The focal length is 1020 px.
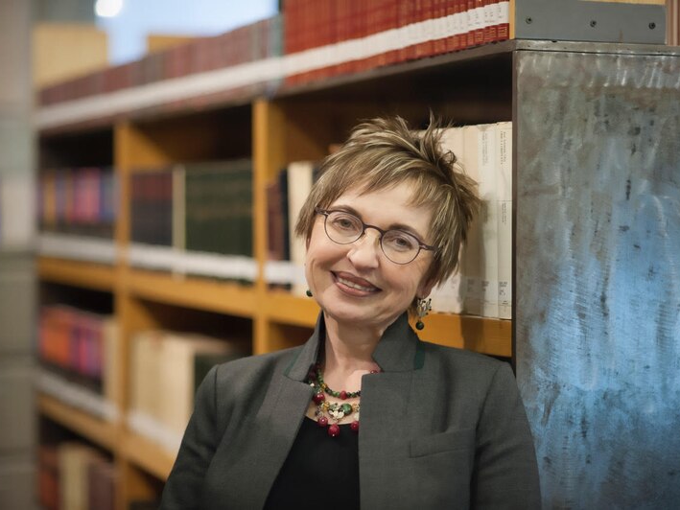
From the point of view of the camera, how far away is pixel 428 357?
5.77 feet

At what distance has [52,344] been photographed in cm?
435

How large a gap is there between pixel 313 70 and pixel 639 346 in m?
1.06

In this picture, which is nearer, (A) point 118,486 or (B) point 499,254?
(B) point 499,254

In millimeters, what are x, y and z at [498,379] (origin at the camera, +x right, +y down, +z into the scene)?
(264, 207, 1704)

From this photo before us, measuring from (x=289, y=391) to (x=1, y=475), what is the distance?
10.5 ft

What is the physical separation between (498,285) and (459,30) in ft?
1.60

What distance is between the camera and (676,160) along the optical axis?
1837mm

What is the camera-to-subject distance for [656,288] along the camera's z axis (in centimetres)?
183

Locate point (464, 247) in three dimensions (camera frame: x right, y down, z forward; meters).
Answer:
(0.24, -0.01, 1.97)

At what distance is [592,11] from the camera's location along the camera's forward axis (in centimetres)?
180

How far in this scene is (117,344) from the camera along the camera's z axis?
147 inches

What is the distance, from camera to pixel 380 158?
173 centimetres

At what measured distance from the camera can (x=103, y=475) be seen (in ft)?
12.6

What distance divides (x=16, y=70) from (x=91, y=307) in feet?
3.67

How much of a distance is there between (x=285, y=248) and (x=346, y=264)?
2.98 feet

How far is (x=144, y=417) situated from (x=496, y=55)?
212 centimetres

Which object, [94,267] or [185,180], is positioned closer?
[185,180]

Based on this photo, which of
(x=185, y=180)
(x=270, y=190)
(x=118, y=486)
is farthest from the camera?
(x=118, y=486)

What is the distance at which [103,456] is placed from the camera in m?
4.15

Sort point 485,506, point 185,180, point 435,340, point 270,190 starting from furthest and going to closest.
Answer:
point 185,180 → point 270,190 → point 435,340 → point 485,506

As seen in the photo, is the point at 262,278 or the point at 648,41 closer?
the point at 648,41

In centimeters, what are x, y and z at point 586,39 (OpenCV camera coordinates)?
(43, -38, 180)
